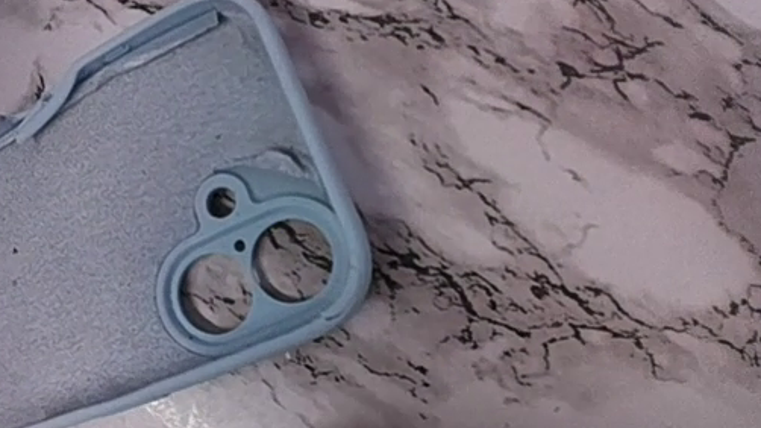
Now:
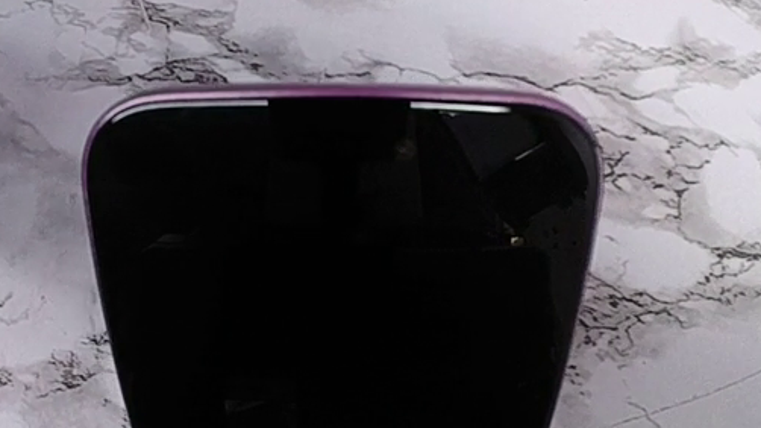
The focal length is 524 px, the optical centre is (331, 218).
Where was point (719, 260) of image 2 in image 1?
out of view
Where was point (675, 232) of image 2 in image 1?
[704, 206]
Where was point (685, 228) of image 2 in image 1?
[727, 205]
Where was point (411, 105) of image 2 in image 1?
moved
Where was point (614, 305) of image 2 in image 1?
[539, 295]
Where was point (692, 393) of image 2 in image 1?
out of view
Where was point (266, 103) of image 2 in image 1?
moved
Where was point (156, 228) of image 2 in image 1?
moved
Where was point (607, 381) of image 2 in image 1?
[475, 415]
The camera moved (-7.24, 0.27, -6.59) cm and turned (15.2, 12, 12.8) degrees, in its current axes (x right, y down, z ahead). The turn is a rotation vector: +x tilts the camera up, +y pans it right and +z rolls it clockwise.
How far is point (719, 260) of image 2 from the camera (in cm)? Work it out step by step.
In image 1: out of view, so can't triangulate
Depth by eye ≈ 16.4 cm
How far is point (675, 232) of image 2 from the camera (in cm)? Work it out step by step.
In image 1: (704, 206)
Lens distortion: too large to triangulate
Depth by eye ≈ 16.8 cm
